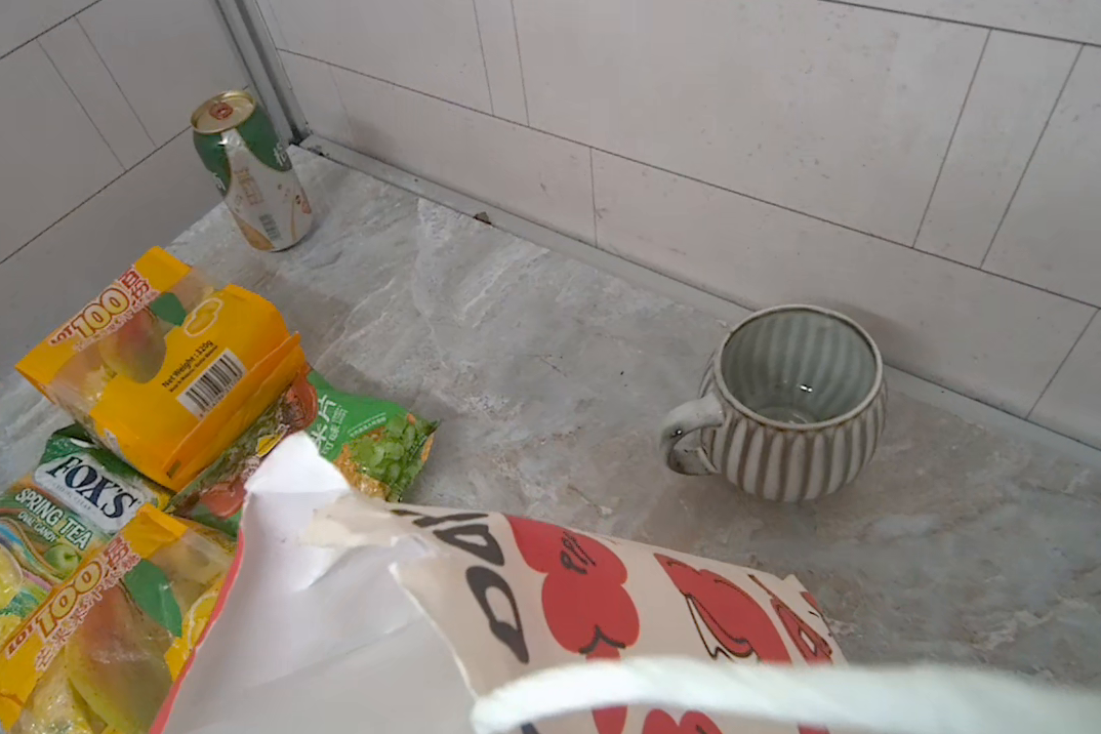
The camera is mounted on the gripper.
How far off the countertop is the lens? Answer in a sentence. The camera is 38.5 centimeters above the countertop.
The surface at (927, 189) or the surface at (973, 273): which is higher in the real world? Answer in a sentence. The one that's higher is the surface at (927, 189).
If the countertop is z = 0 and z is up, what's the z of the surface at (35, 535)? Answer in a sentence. The surface at (35, 535) is 4.0 centimeters above the countertop.
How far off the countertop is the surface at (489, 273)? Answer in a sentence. Relative to the countertop, the height of the surface at (489, 273) is 0.0 centimeters.
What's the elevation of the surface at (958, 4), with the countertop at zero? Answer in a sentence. Relative to the countertop, the height of the surface at (958, 4) is 20.0 centimeters.
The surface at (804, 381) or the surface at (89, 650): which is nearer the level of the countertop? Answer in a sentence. The one that's lower is the surface at (804, 381).
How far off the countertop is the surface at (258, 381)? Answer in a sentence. Relative to the countertop, the height of the surface at (258, 381) is 4.3 centimeters.
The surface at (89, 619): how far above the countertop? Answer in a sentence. Relative to the countertop, the height of the surface at (89, 619) is 6.4 centimeters.
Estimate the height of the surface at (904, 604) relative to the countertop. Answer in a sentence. Relative to the countertop, the height of the surface at (904, 604) is 0.0 centimeters.
